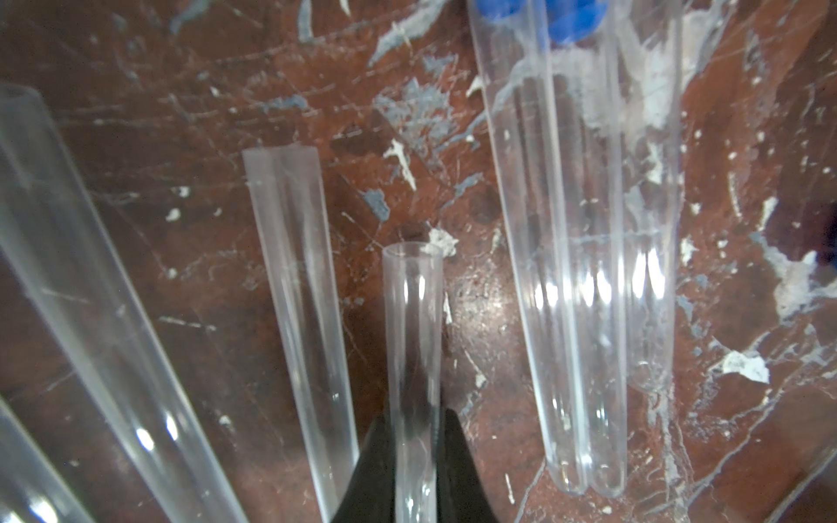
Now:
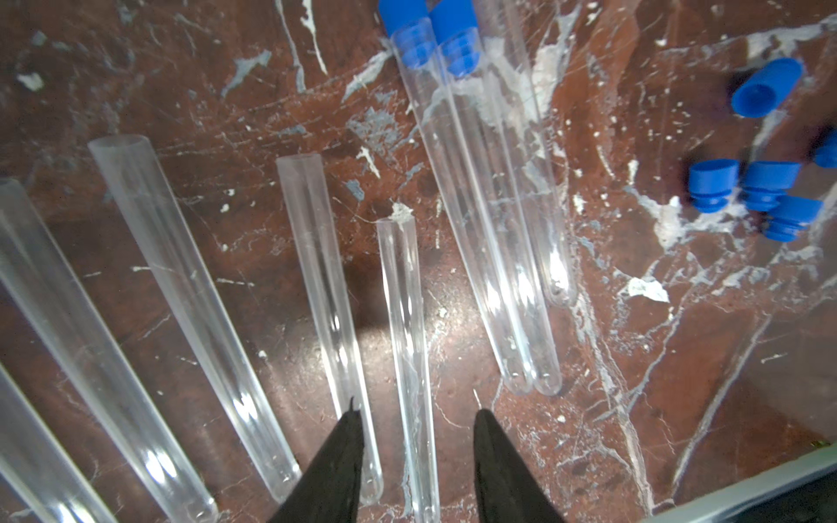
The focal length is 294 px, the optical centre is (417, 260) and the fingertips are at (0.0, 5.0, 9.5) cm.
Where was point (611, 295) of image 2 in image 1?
[700, 371]
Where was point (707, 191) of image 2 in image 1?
out of view
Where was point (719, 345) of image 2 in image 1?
[813, 435]
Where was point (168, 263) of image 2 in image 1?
[82, 290]
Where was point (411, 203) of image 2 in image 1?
[457, 231]
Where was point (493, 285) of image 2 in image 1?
[556, 351]
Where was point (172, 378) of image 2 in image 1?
[91, 446]
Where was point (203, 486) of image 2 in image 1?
out of view
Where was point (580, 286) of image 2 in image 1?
[666, 358]
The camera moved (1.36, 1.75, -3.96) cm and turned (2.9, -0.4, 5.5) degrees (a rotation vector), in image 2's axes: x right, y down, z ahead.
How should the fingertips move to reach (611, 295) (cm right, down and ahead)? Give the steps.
Same point in image 1: (700, 371)
Lens distortion: small
With the camera's turn undone = (700, 371) rotated by (-2.9, 0.4, -5.5) degrees = (720, 360)
Disparity in x = 720 - 611 = 109 px
Pixels from centre = 720 - 417 = 303 px
Depth = (focal length × move right - pixels from centre × move ahead) / disparity = (294 × 1.36 - 303 × (-3.96)) / 109 = (399.84 - (-1199.88)) / 109 = 1599.72 / 109 = 14.7 cm
Right of the camera = (x - centre x) × depth / focal length = (611 - 417) × 14.7 / 294 = 9.7 cm
Down from the camera = (y - centre y) × depth / focal length = (295 - 260) × 14.7 / 294 = 1.8 cm
Offset = (right, down, depth) - fingertips = (9.7, 1.8, 14.7) - (0.0, 5.0, 9.5) = (9.7, -3.2, 5.2) cm
Between the fingers? no
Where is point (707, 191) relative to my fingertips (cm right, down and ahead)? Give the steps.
Same point in image 1: out of view, so can't triangulate
Estimated depth ≈ 13.1 cm
Right of the camera ≈ 13.0 cm
Down from the camera ≈ -2.9 cm
Offset = (right, down, depth) - fingertips = (13.0, -2.9, 13.1) - (0.0, 5.0, 9.5) = (13.0, -7.9, 3.6) cm
Between the fingers? no
